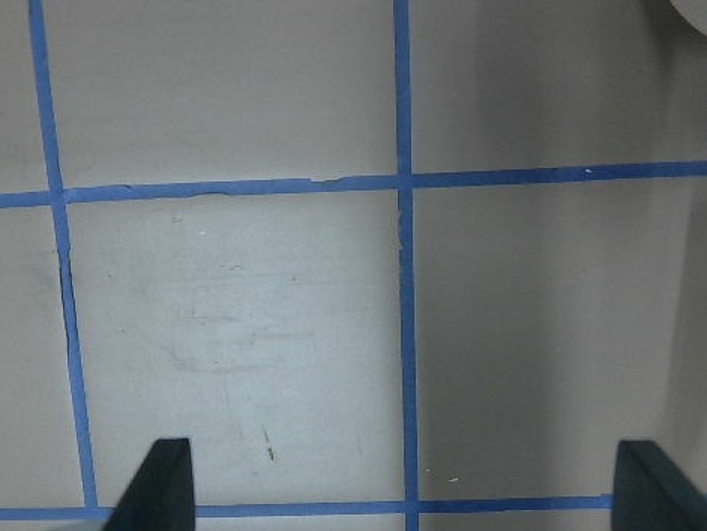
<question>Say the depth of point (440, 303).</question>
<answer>19.3 in</answer>
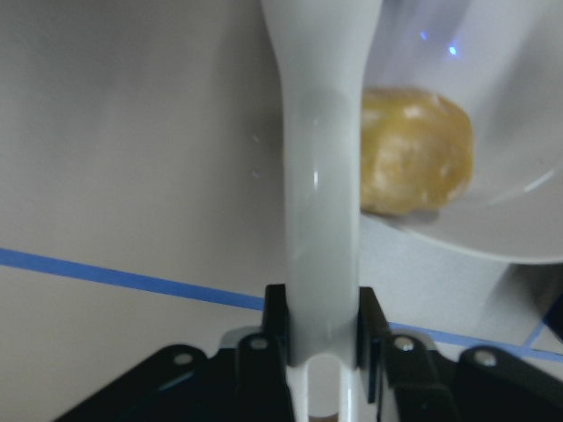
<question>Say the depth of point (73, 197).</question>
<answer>8.6 in</answer>
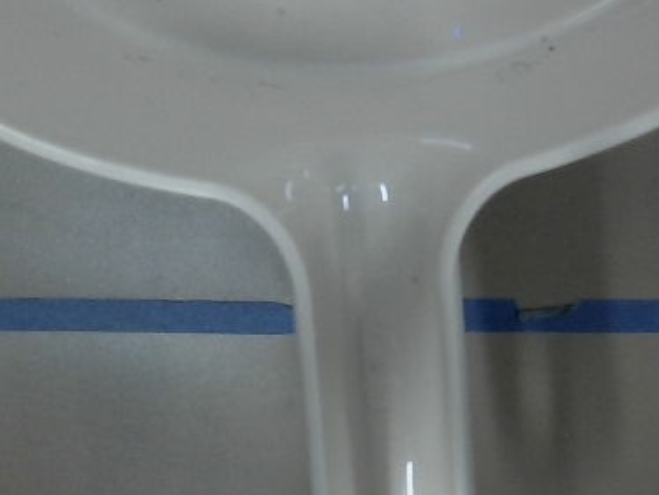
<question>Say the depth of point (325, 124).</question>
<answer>6.4 in</answer>
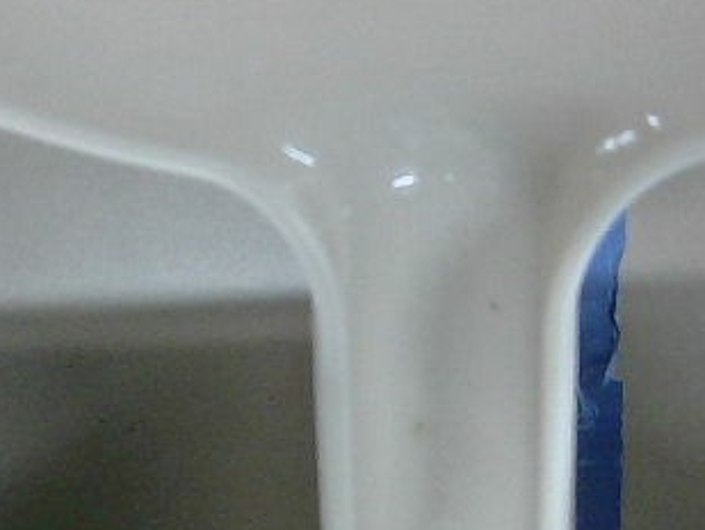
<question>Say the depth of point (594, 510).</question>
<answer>9.1 in</answer>
